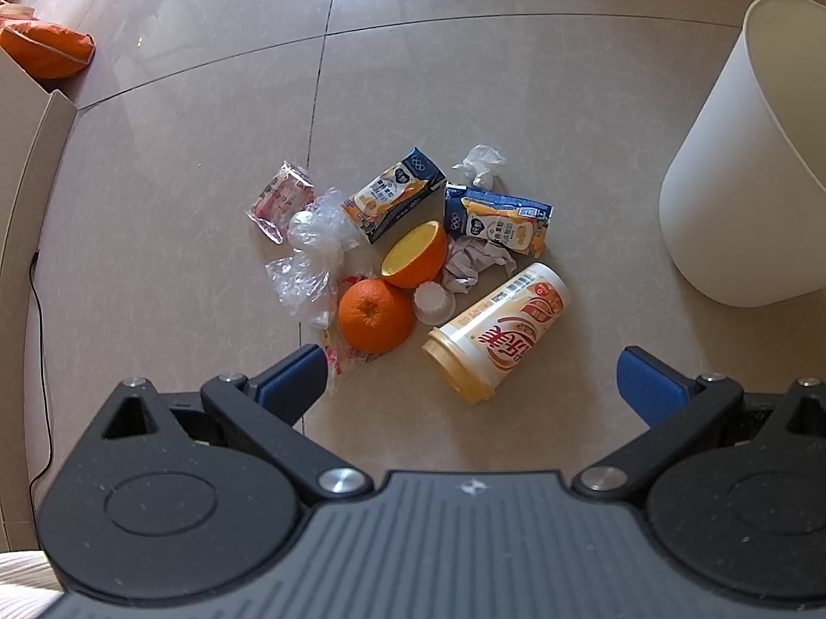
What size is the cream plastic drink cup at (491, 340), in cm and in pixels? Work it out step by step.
Real size ~ 14.5 cm
Opposite edges: (445, 376), (565, 285)
Size in pixels = sqrt((565 - 445)**2 + (376 - 285)**2) = 151 px
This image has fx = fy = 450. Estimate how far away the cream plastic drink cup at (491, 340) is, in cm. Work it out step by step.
Depth = focal length * real size / size in pixels = 450 * 14.5 / 151 = 43.2 cm
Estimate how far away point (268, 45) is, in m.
0.593
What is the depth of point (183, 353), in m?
0.454
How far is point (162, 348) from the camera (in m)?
0.454
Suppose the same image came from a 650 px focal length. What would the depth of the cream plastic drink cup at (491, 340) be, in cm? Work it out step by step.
Depth = focal length * real size / size in pixels = 650 * 14.5 / 151 = 62.4 cm
